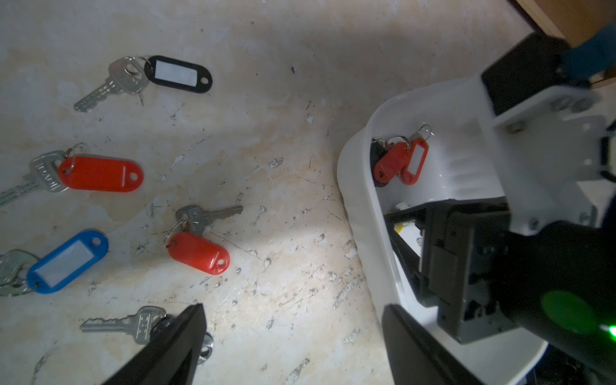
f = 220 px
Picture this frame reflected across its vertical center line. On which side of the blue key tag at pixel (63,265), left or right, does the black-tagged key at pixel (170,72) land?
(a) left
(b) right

a

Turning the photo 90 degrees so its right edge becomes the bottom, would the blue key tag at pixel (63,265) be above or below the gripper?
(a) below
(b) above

b

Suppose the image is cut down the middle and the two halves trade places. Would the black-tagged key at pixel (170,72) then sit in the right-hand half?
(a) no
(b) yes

b

